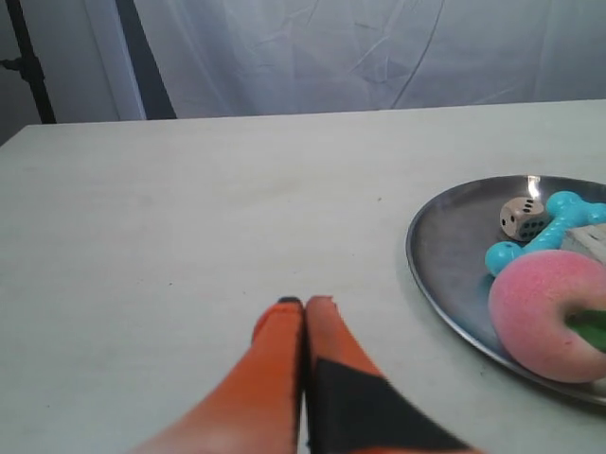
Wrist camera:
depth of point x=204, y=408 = 2.8 in
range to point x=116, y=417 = 11.1 in
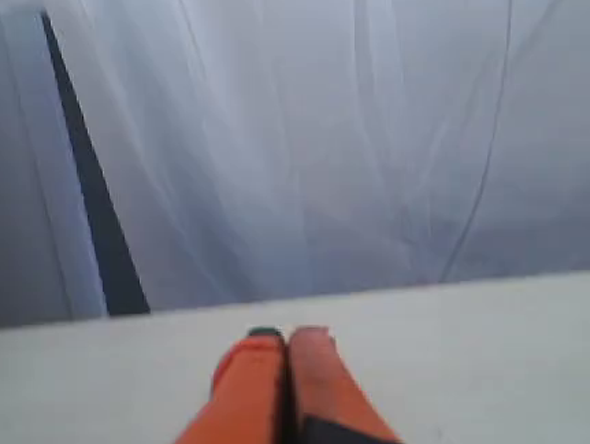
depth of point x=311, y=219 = 30.8 in
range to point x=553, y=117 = 28.5 in
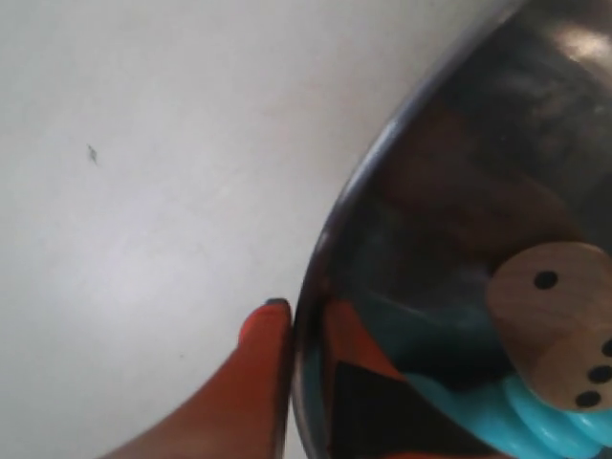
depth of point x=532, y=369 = 5.0 in
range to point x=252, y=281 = 7.7 in
